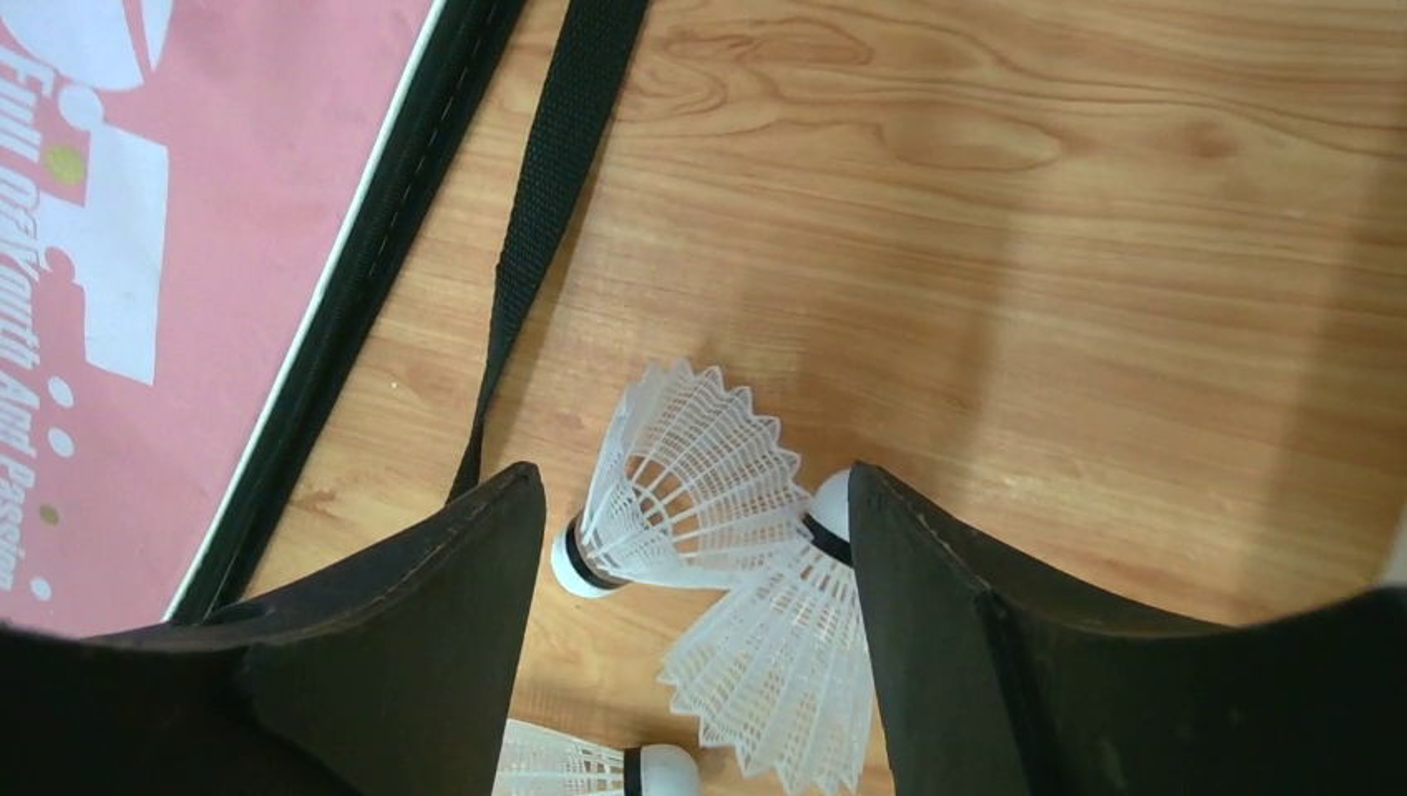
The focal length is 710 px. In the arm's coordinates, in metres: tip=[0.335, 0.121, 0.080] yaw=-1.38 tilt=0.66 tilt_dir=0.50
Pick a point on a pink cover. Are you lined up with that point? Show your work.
Pink cover: at (193, 111)
Spot straight below the gripper: (724, 407)
Offset right in the picture ≈ -0.159 m
Offset up in the picture ≈ 0.086 m
Picture right, in the arm's axes = (cos(yaw), sin(yaw)) = (cos(-1.38), sin(-1.38)) = (0.190, -0.982)
Picture up, in the arm's axes = (-sin(yaw), cos(yaw)) = (0.982, 0.190)
Move = offset right × picture right + offset up × picture up = -0.159 × (0.190, -0.982) + 0.086 × (0.982, 0.190) = (0.054, 0.172) m
New position = tip + move = (0.335, 0.121) + (0.054, 0.172) = (0.389, 0.293) m
Distance to move = √(0.054² + 0.172²) = 0.180 m
Lined up (within 0.02 m)? 0.180 ≥ 0.02, so no
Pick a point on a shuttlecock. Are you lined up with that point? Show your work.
Shuttlecock: at (696, 498)
Spot straight below the gripper: (724, 407)
Offset right in the picture ≈ -0.007 m
Offset up in the picture ≈ -0.024 m
Picture right, in the arm's axes = (cos(yaw), sin(yaw)) = (cos(-1.38), sin(-1.38)) = (0.190, -0.982)
Picture up, in the arm's axes = (-sin(yaw), cos(yaw)) = (0.982, 0.190)
Move = offset right × picture right + offset up × picture up = -0.007 × (0.190, -0.982) + (-0.024) × (0.982, 0.190) = (-0.025, 0.002) m
New position = tip + move = (0.335, 0.121) + (-0.025, 0.002) = (0.310, 0.123) m
Distance to move = √((-0.025)² + 0.002²) = 0.025 m
Lined up (within 0.02 m)? 0.025 ≥ 0.02, so no
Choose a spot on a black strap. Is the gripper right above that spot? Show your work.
Black strap: at (598, 33)
Spot straight below the gripper: (724, 407)
Offset right in the picture ≈ -0.034 m
Offset up in the picture ≈ 0.100 m
Picture right, in the arm's axes = (cos(yaw), sin(yaw)) = (cos(-1.38), sin(-1.38)) = (0.190, -0.982)
Picture up, in the arm's axes = (-sin(yaw), cos(yaw)) = (0.982, 0.190)
Move = offset right × picture right + offset up × picture up = -0.034 × (0.190, -0.982) + 0.100 × (0.982, 0.190) = (0.092, 0.052) m
New position = tip + move = (0.335, 0.121) + (0.092, 0.052) = (0.427, 0.173) m
Distance to move = √(0.092² + 0.052²) = 0.106 m
Lined up (within 0.02 m)? 0.106 ≥ 0.02, so no
